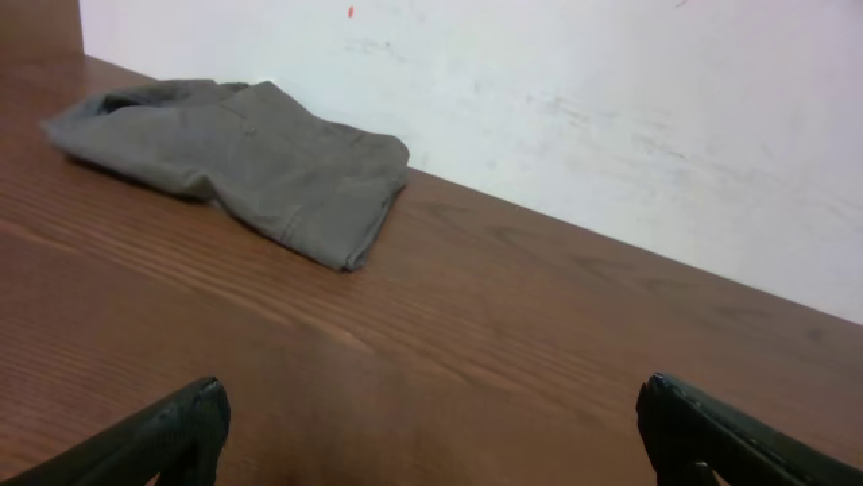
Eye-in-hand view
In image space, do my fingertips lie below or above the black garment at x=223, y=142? below
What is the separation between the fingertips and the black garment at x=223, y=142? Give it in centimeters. 42
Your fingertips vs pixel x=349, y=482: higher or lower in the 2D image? higher
